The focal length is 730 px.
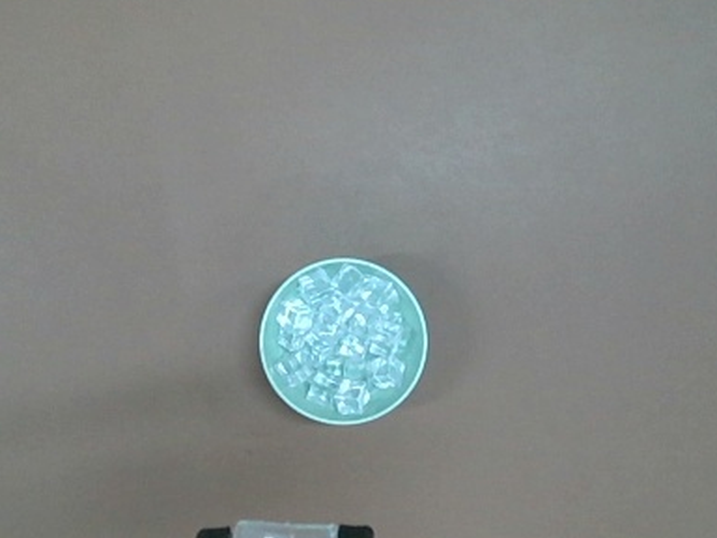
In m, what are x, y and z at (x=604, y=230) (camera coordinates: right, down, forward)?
(0.209, -0.032, 0.627)

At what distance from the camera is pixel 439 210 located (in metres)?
0.623

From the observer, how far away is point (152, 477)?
0.627 m

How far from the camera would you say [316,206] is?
621mm

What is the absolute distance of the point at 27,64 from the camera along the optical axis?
24.06 inches

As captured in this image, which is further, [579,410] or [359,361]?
[579,410]

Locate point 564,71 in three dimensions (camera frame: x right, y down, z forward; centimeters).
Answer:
(17.3, -16.5, 62.1)

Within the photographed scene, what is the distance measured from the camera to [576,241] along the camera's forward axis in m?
0.627

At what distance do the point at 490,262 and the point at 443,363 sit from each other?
0.096m

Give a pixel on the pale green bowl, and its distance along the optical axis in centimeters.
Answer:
(275, 342), 59.1 centimeters

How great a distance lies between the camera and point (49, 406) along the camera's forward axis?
623 mm

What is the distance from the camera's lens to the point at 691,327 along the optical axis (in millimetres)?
632

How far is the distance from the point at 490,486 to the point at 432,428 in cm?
7.3

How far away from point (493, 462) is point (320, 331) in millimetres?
196

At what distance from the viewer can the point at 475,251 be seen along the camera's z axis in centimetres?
62.5

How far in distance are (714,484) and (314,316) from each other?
1.260 feet
